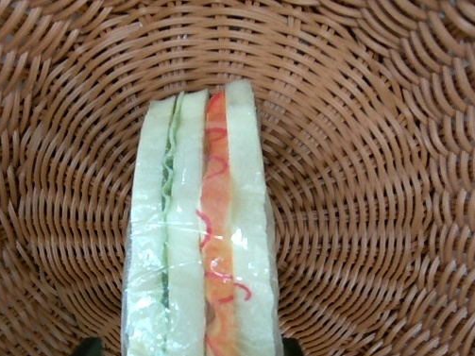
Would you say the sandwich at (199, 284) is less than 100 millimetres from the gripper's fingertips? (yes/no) yes
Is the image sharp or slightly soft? Slightly soft
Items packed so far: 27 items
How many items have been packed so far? 27 items
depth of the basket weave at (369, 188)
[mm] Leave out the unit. 182
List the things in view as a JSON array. ["wrapped sandwich", "wicker basket"]
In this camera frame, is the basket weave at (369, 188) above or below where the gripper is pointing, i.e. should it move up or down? up
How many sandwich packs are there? One
